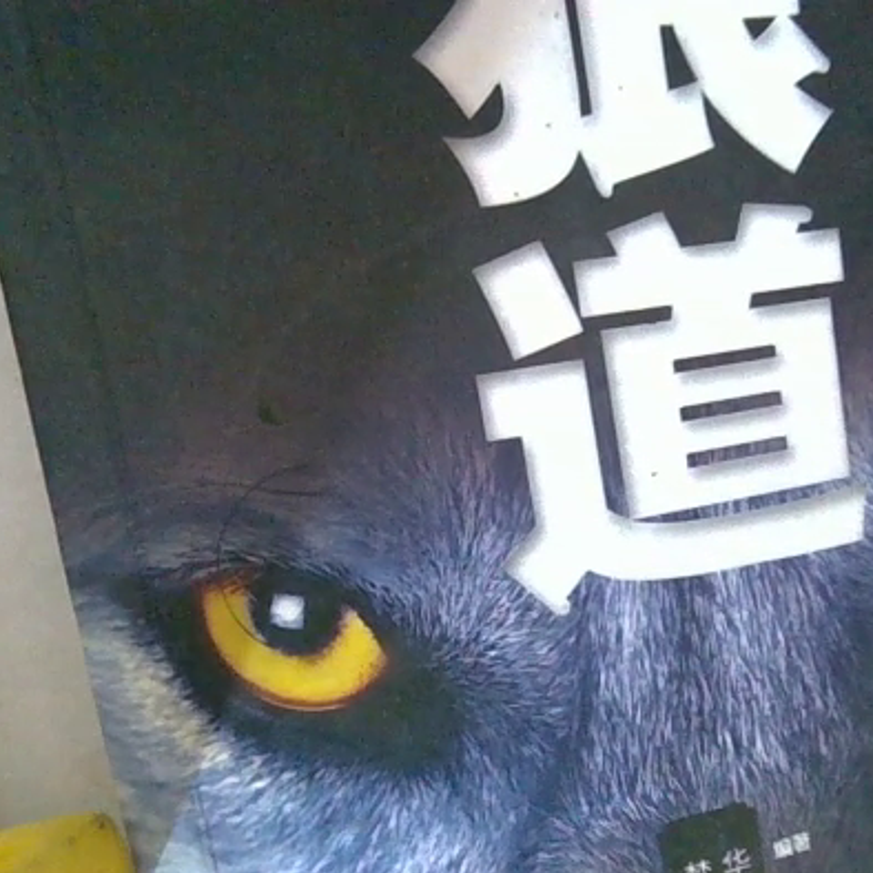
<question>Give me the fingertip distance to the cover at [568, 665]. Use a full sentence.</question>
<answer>The distance from the fingertips to the cover at [568, 665] is 2.2 centimetres.</answer>
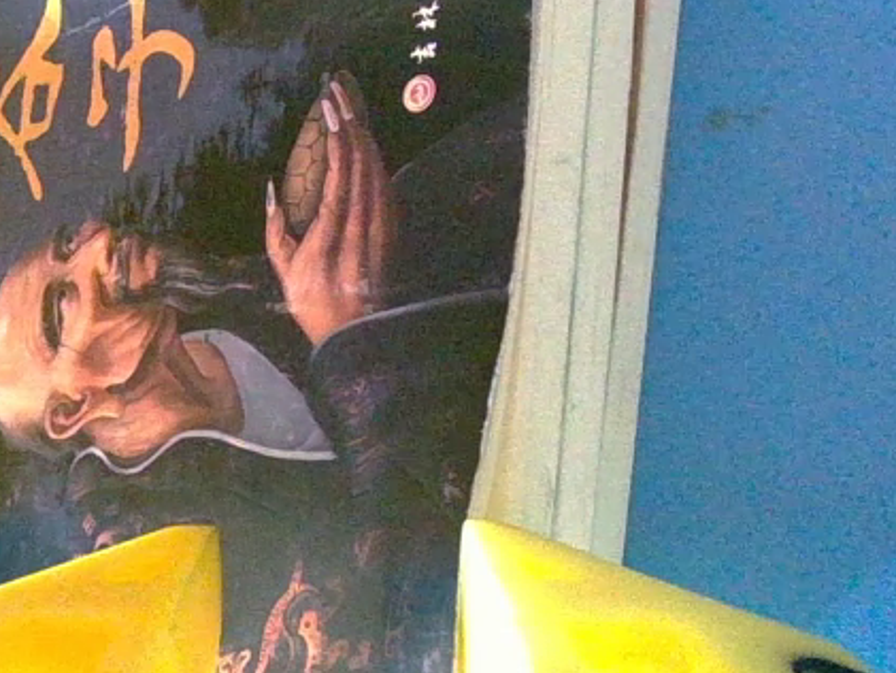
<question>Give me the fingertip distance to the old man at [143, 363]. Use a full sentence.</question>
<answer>The distance from the fingertips to the old man at [143, 363] is 5.1 centimetres.</answer>
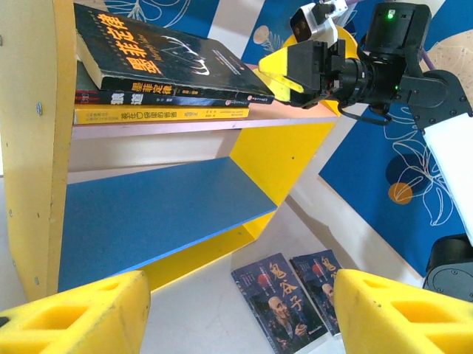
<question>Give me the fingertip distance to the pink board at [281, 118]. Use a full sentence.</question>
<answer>The distance from the fingertips to the pink board at [281, 118] is 36.3 centimetres.</answer>
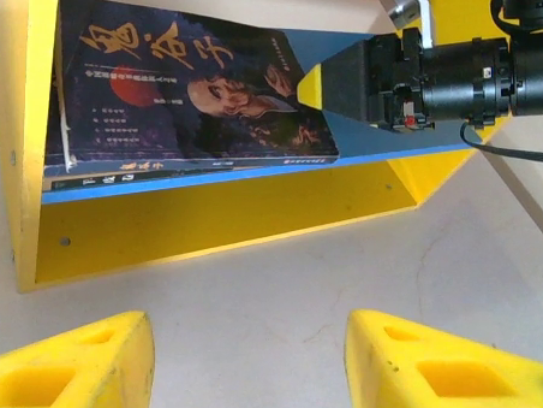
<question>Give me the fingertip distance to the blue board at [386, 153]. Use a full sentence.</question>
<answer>The distance from the fingertips to the blue board at [386, 153] is 40.2 centimetres.</answer>
